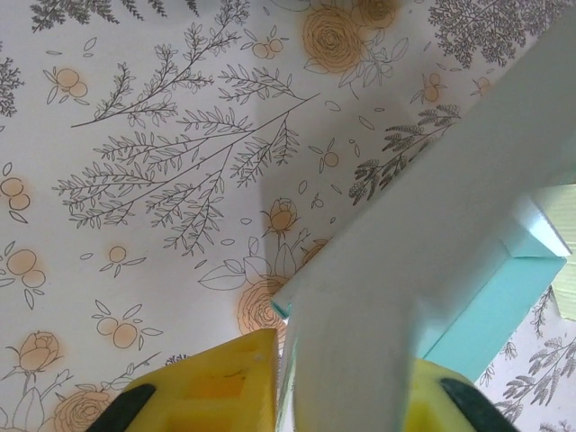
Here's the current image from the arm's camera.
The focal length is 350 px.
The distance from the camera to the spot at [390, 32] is 23 cm.
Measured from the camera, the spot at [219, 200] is 20 cm away.
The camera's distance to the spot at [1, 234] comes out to 17 cm.
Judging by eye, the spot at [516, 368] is 25 cm from the camera.
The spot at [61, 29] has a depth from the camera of 18 cm.
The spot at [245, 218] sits 20 cm from the camera.
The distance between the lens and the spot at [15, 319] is 17 cm.
